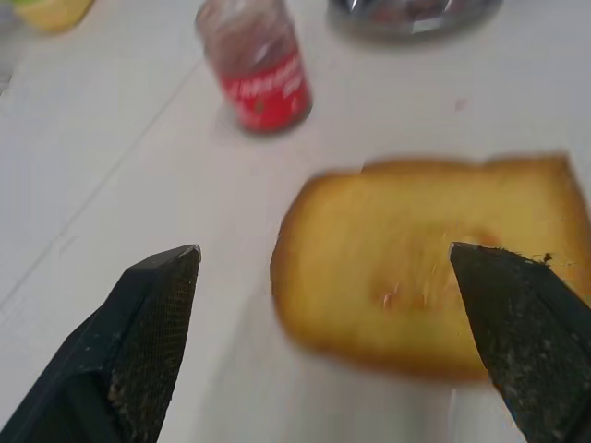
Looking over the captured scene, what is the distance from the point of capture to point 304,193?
0.205 meters

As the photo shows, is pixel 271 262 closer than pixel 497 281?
No

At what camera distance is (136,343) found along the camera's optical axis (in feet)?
0.209

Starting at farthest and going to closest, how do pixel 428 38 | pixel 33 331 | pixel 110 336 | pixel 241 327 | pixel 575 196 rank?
1. pixel 428 38
2. pixel 33 331
3. pixel 241 327
4. pixel 575 196
5. pixel 110 336

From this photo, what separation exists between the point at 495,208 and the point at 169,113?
10.56 inches

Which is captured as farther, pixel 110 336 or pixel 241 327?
pixel 241 327

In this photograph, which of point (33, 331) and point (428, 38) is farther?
point (428, 38)

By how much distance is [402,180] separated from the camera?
0.191 metres

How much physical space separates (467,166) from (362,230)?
66mm

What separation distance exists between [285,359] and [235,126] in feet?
0.595

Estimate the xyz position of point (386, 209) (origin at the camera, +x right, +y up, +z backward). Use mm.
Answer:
(46, 7, -182)

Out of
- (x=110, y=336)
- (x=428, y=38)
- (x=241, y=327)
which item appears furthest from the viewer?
(x=428, y=38)

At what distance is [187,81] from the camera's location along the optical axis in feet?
1.105

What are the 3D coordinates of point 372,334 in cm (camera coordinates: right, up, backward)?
(3.3, -4.5, -15.1)

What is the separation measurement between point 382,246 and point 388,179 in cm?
4.2

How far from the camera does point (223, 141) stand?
10.95 inches

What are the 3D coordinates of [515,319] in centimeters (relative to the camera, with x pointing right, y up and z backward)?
(4.5, -1.9, -7.2)

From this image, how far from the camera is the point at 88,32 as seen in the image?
0.451 meters

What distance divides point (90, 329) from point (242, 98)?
19.7 centimetres

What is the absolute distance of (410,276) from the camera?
15.9cm

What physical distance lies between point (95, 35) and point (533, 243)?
0.512m

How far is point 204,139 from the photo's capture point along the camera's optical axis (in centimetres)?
28.5

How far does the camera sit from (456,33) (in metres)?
0.272
